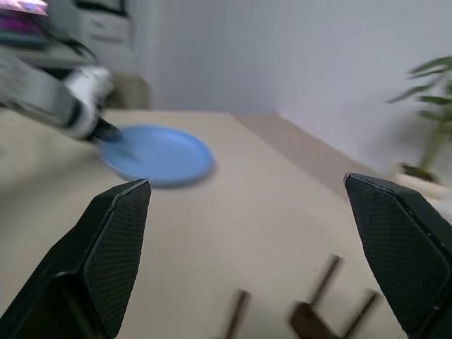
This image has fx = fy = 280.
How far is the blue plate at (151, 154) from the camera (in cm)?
48.6
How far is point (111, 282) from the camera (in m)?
0.07
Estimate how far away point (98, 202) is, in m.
0.07
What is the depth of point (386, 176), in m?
0.51
